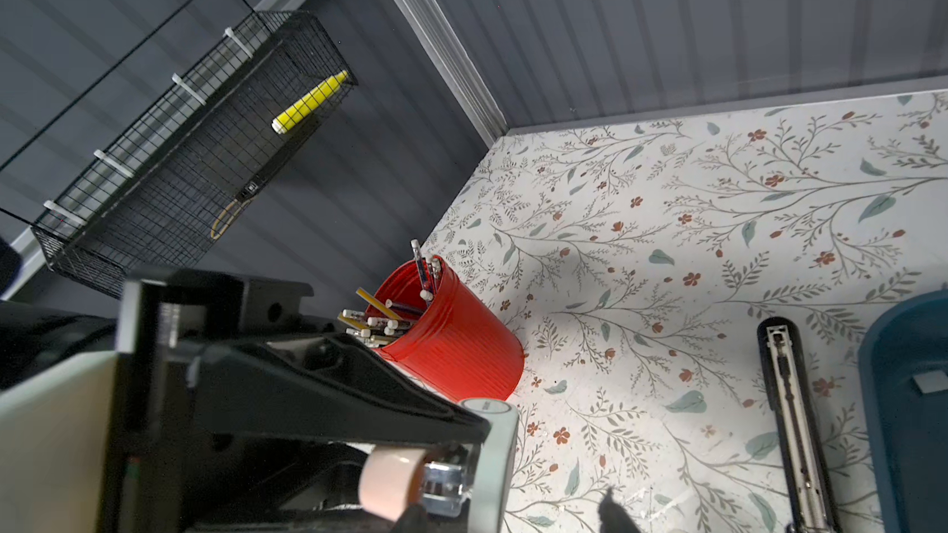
How far should the blue tray at (904, 355) move left/right, up/down and forward/back, in the camera's frame, to reach where the staples at (932, 383) is?
right 16 mm, down 17 mm, back 2 mm
Is the gripper located left or right of the black stapler at (803, 476) in the camera view?
A) left
B) right
A) left
Should the black stapler at (803, 476) go down or up in the frame in order to reach the staples at (932, 383)?
A) down
B) up
B) up
